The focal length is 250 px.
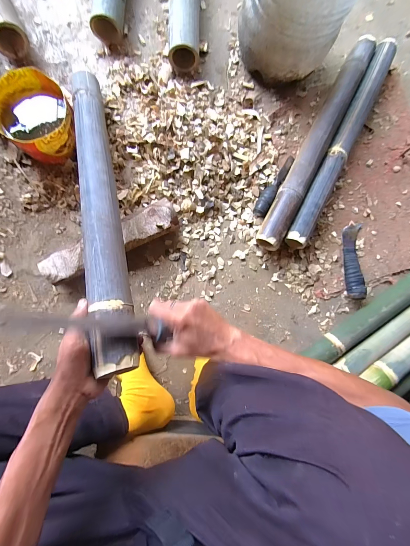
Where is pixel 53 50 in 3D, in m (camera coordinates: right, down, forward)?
(-0.356, -0.526, 0.583)

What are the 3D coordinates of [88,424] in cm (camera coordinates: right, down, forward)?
(-19.6, 25.6, 41.8)

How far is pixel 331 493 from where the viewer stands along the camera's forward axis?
135 mm

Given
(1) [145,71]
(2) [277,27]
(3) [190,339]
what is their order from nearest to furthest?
(3) [190,339], (2) [277,27], (1) [145,71]

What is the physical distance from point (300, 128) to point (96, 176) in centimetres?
55.8

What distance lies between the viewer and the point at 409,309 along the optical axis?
61.8 cm

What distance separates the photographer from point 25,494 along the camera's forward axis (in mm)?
246

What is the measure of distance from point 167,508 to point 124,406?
0.676 ft

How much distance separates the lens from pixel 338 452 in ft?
0.488

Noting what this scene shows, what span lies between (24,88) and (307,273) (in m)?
0.756

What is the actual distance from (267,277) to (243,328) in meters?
0.143

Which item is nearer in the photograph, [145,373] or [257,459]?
[257,459]

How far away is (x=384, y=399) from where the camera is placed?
303 mm

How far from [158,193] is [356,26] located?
789mm

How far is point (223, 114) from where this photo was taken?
2.097 ft

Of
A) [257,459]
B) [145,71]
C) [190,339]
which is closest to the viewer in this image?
[257,459]

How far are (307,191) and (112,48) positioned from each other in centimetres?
59.0

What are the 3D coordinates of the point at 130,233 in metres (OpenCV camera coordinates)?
(-0.162, -0.087, 0.536)

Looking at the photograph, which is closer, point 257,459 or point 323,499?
point 323,499

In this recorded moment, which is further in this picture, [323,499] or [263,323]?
[263,323]

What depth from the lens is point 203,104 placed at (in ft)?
2.049

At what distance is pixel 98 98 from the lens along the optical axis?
518 mm

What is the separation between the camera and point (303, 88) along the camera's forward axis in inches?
26.25
